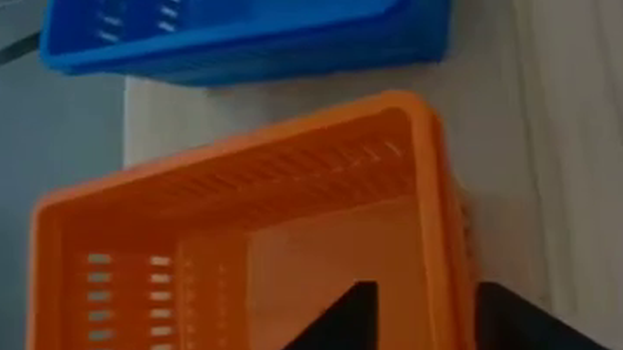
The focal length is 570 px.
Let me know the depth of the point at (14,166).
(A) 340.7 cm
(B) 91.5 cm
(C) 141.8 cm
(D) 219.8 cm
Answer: D
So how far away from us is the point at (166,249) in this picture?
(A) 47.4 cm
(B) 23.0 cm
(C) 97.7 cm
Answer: B
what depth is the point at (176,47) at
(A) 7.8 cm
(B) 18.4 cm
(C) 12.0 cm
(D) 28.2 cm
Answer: B
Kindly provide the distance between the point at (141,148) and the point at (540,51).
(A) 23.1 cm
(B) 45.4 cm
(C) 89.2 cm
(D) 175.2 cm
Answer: A
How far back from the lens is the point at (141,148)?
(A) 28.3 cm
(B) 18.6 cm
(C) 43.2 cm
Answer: A
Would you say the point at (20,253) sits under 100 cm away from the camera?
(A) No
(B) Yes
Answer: A
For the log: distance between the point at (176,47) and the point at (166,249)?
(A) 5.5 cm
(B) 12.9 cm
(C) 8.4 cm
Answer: C
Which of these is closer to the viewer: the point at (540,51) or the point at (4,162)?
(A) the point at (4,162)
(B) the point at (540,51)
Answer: B
